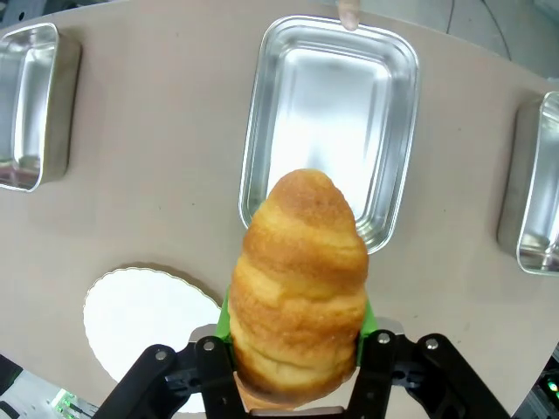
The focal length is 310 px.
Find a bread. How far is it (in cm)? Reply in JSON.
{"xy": [300, 288], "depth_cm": 9.9}
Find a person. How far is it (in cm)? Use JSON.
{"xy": [348, 12], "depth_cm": 19.7}
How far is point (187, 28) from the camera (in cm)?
26.6
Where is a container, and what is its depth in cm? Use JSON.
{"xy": [327, 131], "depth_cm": 28.2}
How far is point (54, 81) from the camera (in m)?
0.237
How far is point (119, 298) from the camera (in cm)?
32.9
